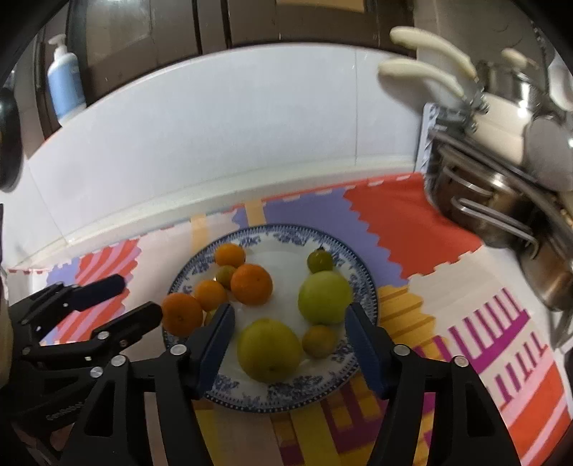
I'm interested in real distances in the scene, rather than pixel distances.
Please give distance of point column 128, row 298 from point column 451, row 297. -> approx. 39.6 cm
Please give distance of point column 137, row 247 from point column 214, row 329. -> approx. 30.2 cm
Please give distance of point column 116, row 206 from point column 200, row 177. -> approx. 16.1 cm
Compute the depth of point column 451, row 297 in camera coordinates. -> approx. 19.3 cm
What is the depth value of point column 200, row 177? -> approx. 29.8 cm
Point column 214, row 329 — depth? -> approx. 8.9 cm
